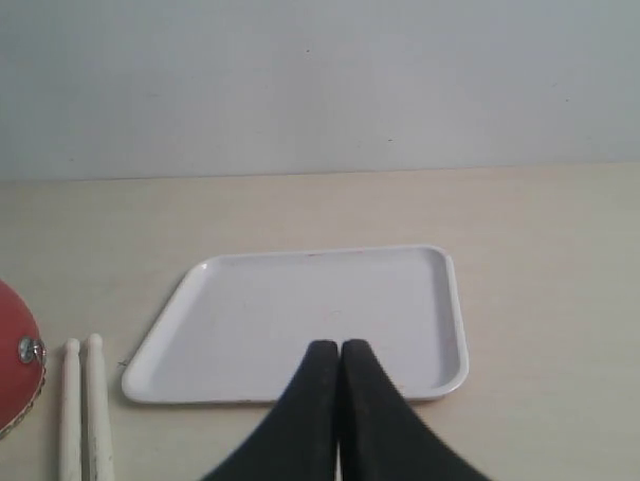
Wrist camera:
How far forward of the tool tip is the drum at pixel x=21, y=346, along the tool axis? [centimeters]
24.0
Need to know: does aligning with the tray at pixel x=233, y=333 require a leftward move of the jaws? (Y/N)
Y
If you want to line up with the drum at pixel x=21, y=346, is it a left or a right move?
left
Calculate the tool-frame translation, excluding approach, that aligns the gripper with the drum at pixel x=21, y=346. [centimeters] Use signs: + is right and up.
[-23.3, -14.3]
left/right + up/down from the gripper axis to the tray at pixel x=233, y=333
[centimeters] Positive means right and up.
[-8.5, -16.2]
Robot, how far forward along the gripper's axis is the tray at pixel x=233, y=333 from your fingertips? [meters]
0.288
